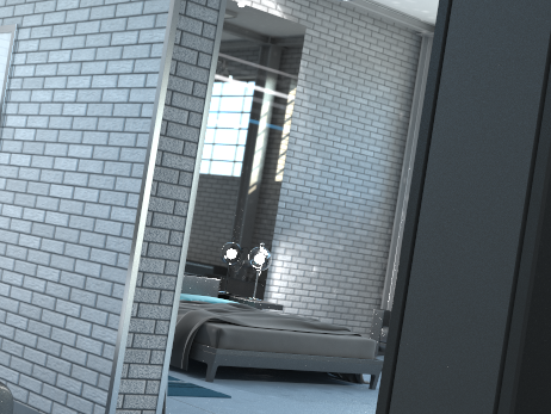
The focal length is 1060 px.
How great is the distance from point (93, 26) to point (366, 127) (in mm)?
7445

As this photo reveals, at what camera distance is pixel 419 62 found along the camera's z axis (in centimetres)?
1298

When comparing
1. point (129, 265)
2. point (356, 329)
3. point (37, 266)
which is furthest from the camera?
point (356, 329)

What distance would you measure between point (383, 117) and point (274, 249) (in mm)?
2258

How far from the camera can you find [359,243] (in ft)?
41.5

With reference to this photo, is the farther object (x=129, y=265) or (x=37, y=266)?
(x=37, y=266)

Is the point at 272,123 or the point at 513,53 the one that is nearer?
the point at 513,53

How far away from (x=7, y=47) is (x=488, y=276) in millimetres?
5846

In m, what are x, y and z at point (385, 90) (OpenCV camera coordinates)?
(1.30, -1.39, 12.75)

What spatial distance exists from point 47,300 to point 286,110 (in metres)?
6.41

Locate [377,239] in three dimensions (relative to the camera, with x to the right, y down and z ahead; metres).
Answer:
(1.21, 0.39, 12.86)

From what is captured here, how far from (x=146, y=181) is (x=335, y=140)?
7489 mm

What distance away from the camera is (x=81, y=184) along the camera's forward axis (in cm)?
528

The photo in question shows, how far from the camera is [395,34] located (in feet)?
41.9

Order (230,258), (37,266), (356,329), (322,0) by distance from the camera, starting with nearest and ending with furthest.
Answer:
1. (37,266)
2. (230,258)
3. (322,0)
4. (356,329)

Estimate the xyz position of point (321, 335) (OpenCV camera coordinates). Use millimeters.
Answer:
(374, 1065, 8811)

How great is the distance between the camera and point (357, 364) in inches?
354

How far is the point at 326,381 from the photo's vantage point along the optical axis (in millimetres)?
9258

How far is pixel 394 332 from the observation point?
509 millimetres

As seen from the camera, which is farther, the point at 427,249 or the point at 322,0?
the point at 322,0

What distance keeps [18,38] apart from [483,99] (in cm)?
576

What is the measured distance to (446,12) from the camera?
20.2 inches

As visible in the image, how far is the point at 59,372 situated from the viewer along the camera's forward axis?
519 cm
